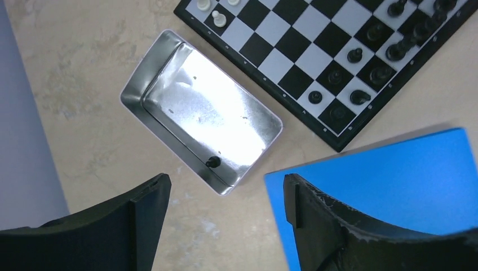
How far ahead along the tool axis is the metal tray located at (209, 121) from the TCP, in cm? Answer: 16.0 cm
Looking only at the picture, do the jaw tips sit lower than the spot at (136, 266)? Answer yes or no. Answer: No
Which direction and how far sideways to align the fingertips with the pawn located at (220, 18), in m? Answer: Left 0.020 m
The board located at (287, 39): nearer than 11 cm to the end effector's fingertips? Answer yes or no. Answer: No
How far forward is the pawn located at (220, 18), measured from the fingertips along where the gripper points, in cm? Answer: 23.3 cm
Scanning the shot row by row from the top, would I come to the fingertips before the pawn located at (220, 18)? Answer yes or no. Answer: No
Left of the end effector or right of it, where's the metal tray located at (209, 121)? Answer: Left
